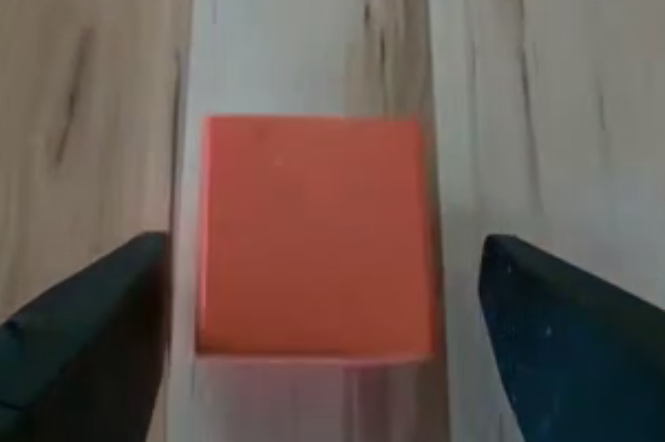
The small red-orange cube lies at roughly 0.091 metres from the camera.
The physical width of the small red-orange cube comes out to 0.030 metres.
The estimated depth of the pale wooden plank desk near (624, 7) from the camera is 0.138 metres.
